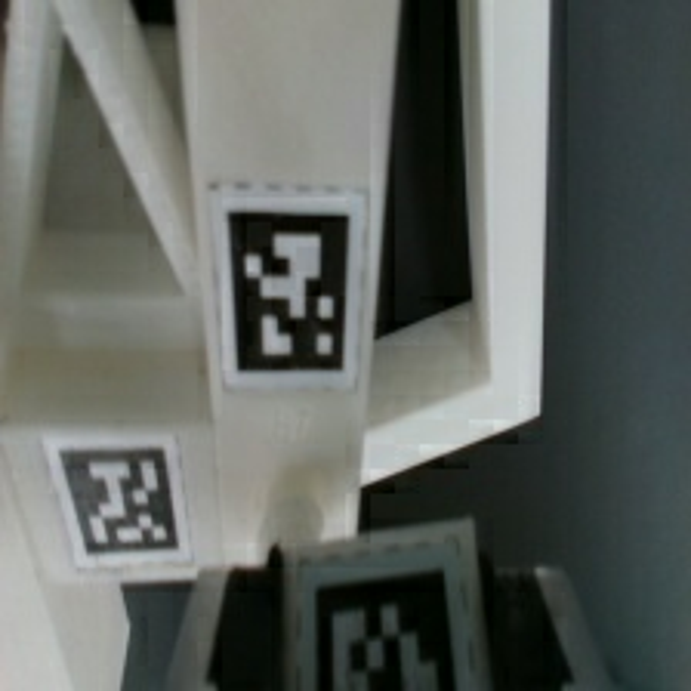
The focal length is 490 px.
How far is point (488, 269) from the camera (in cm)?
18.3
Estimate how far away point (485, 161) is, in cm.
16.6
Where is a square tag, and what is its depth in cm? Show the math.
Position in the image: (121, 501)
Edge pixels: (61, 507), (181, 492)
Span in the image = sqrt((181 - 61)^2 + (507 - 492)^2) = 121 px
Actual span ≈ 2.4 cm
Distance from the camera = focal length * actual span / span in the image = 490 * 2.4 / 121 = 9.7 cm
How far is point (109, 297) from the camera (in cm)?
9.1
